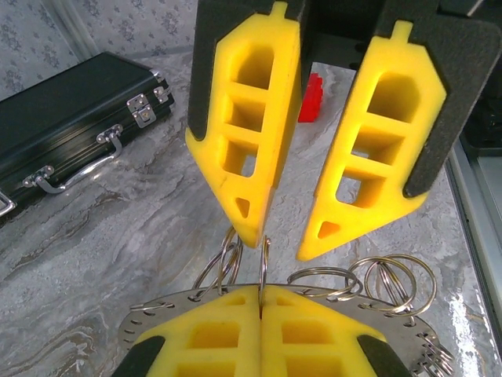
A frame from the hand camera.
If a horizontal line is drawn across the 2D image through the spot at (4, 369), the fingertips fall above it.
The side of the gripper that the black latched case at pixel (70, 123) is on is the left.
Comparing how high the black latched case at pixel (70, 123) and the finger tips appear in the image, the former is higher.
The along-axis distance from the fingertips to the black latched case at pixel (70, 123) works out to 11.3 inches.
